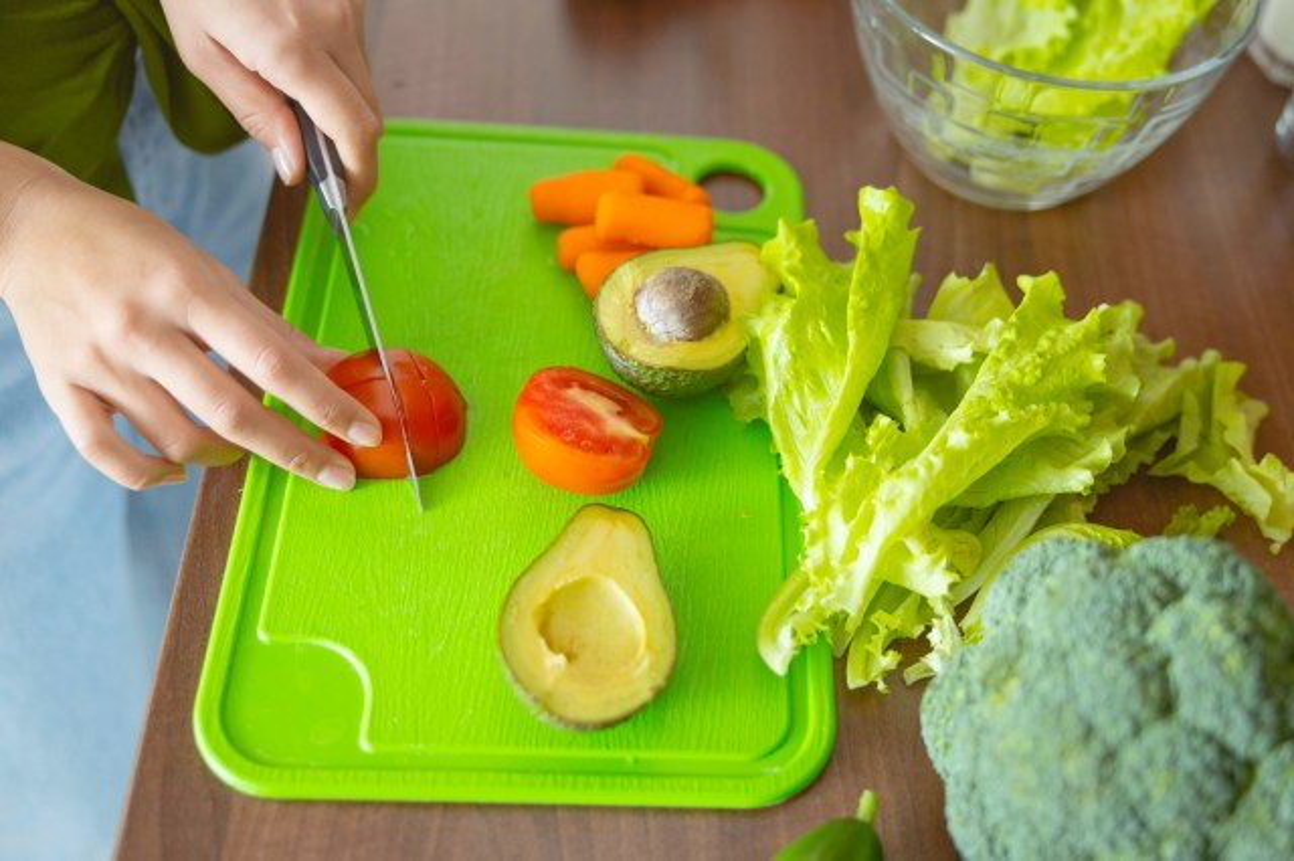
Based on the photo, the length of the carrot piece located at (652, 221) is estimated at 5.4 centimeters.
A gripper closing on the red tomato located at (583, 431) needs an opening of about 6.1 centimeters.
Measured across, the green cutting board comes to 23.1 centimeters.
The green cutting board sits 78.1 centimeters from the camera.
